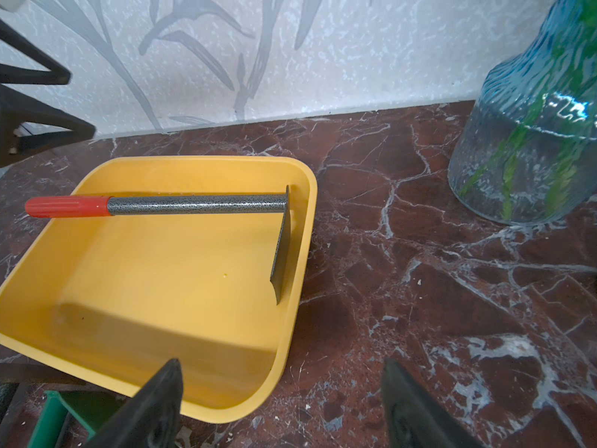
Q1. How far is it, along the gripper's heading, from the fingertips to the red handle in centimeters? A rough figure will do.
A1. Approx. 23 cm

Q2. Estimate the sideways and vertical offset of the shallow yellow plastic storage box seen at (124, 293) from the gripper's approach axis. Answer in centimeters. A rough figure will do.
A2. 21 cm to the left, then 14 cm down

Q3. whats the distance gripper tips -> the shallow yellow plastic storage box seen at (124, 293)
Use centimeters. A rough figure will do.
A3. Approx. 32 cm

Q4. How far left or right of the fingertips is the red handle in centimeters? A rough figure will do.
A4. 29 cm to the left

